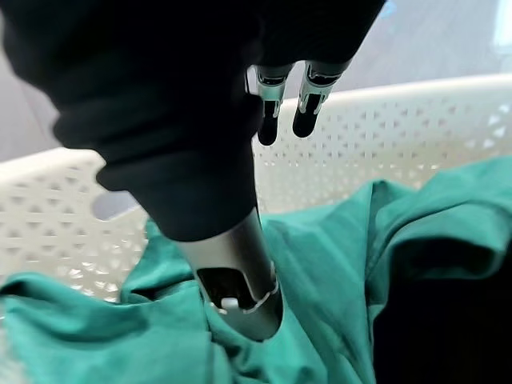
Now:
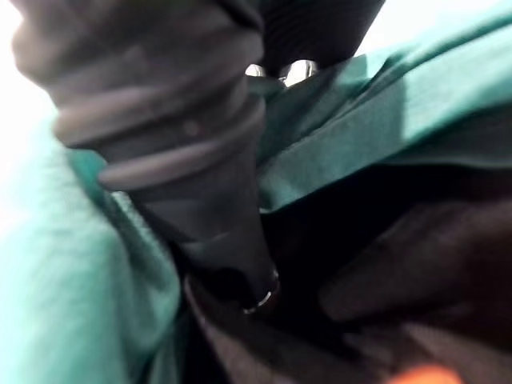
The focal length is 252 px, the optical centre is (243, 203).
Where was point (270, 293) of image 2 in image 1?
on the gripper
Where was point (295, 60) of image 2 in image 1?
on the gripper
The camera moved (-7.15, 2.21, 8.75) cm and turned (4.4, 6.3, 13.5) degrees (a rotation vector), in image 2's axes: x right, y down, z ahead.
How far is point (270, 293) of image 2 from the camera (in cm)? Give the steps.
Same point in image 1: it moves with the camera, so can't triangulate
Depth by eye ≈ 9.7 cm
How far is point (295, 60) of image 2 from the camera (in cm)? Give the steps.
Same point in image 1: it moves with the camera, so can't triangulate
Depth by eye ≈ 8.9 cm
